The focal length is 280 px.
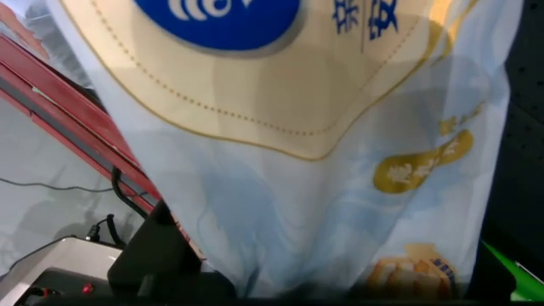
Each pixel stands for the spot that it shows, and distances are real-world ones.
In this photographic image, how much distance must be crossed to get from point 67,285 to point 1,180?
56.4 centimetres

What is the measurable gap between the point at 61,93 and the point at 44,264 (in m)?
0.790

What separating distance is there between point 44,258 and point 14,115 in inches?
25.90

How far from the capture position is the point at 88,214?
3.567 ft

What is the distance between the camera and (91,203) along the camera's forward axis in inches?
43.88

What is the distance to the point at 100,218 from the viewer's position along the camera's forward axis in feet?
3.583

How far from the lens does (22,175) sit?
107.3 centimetres

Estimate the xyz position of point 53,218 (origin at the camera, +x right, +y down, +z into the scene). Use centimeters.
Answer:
(-82.7, 24.4, 103.7)

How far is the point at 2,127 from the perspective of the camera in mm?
1077

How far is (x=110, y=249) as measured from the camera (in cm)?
89.5

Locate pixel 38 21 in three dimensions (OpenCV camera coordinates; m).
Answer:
(-0.177, -0.100, 0.208)

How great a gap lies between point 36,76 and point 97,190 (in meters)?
1.017

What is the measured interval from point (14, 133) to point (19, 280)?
63.0 centimetres

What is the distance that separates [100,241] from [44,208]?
0.337 meters

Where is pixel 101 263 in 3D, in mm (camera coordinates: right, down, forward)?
(-535, 347, 862)

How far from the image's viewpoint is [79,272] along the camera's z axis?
83.0cm

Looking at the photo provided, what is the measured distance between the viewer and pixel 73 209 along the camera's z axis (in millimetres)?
1079

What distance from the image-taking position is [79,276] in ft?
2.694
